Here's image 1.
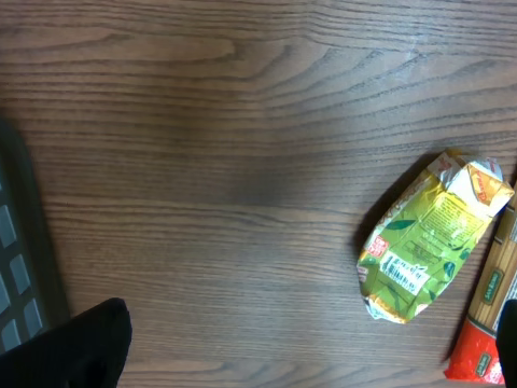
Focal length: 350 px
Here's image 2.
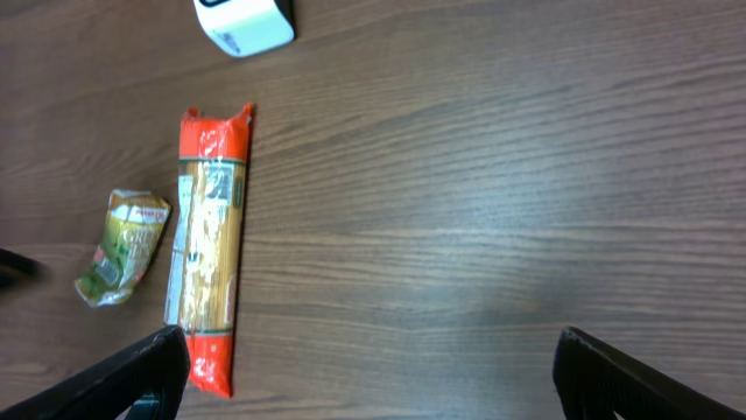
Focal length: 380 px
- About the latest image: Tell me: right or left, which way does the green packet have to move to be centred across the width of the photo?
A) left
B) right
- B
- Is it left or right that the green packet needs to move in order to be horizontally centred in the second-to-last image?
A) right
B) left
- B
